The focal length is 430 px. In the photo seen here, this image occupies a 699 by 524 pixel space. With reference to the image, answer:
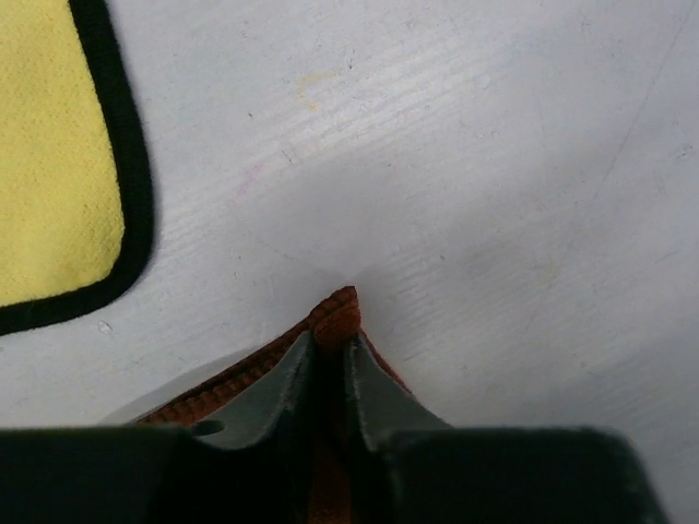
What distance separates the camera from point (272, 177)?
141mm

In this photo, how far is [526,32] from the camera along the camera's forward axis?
134 millimetres

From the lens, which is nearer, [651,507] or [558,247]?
[651,507]

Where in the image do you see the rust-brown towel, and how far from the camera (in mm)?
[340,309], 142 mm

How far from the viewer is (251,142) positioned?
139 millimetres

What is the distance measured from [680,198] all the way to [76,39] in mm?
204

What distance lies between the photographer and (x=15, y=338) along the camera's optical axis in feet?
0.492

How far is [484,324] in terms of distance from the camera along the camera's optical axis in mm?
154

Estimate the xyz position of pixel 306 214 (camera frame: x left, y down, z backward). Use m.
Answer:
(0.017, -0.017, -0.144)

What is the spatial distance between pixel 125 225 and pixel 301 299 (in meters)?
0.063

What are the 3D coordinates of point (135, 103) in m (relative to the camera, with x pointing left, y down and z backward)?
(0.071, -0.052, -0.135)

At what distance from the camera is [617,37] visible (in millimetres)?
135

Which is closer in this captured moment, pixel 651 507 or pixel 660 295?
pixel 651 507

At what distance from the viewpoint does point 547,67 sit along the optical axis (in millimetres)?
137

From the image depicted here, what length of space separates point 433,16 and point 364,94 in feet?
0.104

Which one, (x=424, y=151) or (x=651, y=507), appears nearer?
(x=651, y=507)

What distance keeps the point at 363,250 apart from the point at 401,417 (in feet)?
0.257

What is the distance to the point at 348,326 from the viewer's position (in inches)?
5.55
